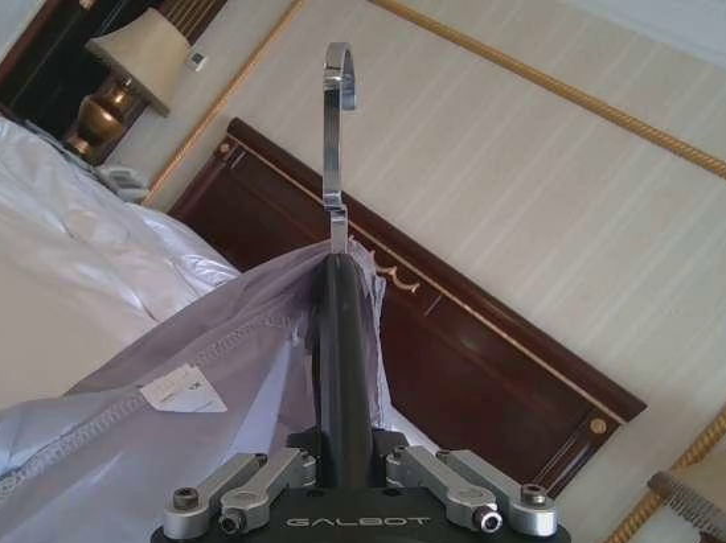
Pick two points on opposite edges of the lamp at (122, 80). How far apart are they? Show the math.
True size ≈ 57.1 cm
Edge pixels: (80, 109), (185, 40)
Size in pixels = √((185 - 80)² + (109 - 40)²) = 126 px
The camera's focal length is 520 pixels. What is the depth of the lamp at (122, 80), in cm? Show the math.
Depth = focal length × true size / size in pixels = 520 × 57.1 / 126 = 235.7 cm
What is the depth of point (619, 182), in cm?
181.3
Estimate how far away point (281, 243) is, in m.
2.175
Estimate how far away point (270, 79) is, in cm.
241.1
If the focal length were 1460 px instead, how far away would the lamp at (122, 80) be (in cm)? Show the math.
Depth = focal length × true size / size in pixels = 1460 × 57.1 / 126 = 661.6 cm
